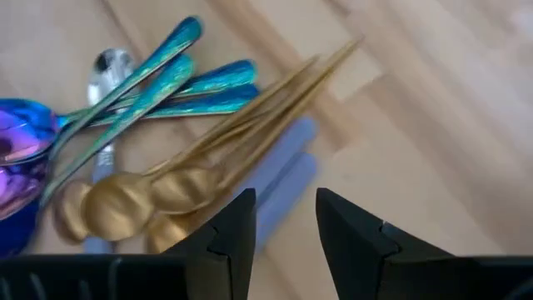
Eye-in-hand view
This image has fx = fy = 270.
If the camera had to face the gold spoon at pixel [171, 227] squarely, which way would it rotate, left or right?
Options: left | right
left
When the gripper slides sideways to push the gold spoon at pixel [171, 227], which side of the gripper leads, right or left, from the camera's view?
Options: right | left
left
